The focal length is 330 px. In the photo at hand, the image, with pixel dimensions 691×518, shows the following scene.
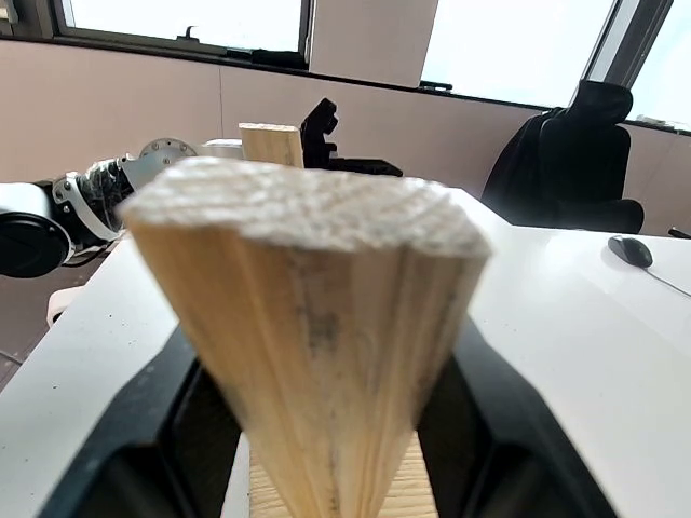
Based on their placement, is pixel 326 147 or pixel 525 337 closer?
pixel 326 147

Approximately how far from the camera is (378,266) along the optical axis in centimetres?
5.3

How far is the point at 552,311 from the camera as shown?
493mm

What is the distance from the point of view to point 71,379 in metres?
0.299

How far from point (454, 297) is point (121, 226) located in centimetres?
33.4

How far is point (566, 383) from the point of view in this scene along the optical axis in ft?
1.226

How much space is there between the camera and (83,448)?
5.2 cm

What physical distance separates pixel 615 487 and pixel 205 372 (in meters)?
0.377

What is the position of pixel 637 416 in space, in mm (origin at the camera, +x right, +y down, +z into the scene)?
(320, 147, 346)

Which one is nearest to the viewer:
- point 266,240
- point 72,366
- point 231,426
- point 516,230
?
point 266,240

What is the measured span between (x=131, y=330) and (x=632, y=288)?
2.581ft

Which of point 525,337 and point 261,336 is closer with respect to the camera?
point 261,336

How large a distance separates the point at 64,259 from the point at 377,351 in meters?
0.335

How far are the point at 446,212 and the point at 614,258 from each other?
0.844 meters

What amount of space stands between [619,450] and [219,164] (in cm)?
42.5

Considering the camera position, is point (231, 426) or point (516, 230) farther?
point (516, 230)

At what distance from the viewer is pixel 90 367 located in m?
0.312

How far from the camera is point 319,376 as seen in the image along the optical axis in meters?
0.062

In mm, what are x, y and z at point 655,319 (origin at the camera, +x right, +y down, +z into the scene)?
(500, 66, 510)

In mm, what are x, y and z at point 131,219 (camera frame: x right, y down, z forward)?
(-33, -9, 52)

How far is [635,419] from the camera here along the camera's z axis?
343 mm

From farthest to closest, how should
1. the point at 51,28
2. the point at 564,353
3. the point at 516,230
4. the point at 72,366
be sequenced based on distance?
1. the point at 51,28
2. the point at 516,230
3. the point at 564,353
4. the point at 72,366

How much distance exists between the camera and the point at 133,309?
1.261 feet
